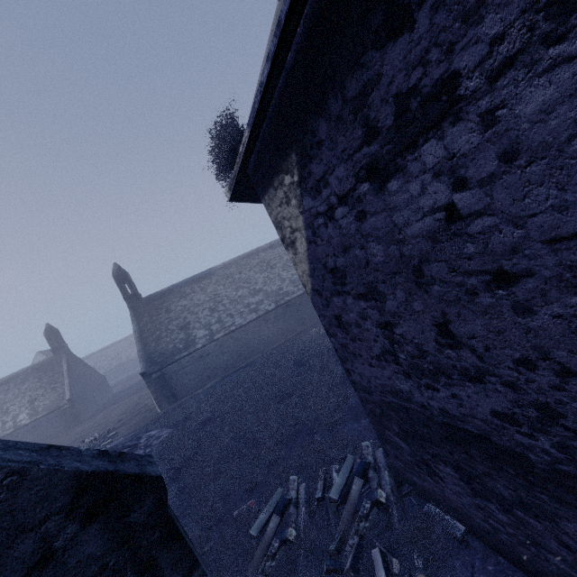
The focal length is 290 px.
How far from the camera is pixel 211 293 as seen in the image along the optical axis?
27.5 metres

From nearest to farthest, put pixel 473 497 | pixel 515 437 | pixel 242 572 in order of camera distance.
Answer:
pixel 515 437 → pixel 473 497 → pixel 242 572

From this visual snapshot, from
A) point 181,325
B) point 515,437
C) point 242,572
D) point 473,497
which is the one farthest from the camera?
point 181,325

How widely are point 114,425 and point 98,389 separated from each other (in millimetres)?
21903

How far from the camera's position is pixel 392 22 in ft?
7.13

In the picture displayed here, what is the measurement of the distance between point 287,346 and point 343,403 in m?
11.7

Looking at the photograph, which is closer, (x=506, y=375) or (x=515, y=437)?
(x=506, y=375)

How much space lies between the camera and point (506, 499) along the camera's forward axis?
356cm

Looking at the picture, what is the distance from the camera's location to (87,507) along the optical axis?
2.11m

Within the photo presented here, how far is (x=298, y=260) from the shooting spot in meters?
5.62

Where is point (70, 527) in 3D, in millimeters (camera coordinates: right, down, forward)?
(-1533, 1685, 2031)

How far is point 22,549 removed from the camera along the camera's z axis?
1.88m

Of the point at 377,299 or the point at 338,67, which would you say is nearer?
the point at 338,67

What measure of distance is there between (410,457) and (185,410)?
15.3 meters

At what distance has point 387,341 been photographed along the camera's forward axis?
13.7 feet

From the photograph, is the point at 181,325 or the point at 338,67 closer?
the point at 338,67

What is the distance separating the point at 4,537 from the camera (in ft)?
6.07

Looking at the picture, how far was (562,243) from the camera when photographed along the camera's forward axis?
1.89 metres

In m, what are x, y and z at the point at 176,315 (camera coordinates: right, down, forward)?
(-10.07, 2.47, 25.89)

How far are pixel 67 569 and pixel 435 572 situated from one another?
5042 mm

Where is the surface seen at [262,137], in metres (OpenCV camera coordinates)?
(-0.42, -2.46, 4.69)

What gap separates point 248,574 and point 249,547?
0.40m

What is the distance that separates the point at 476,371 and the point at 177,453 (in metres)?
12.9
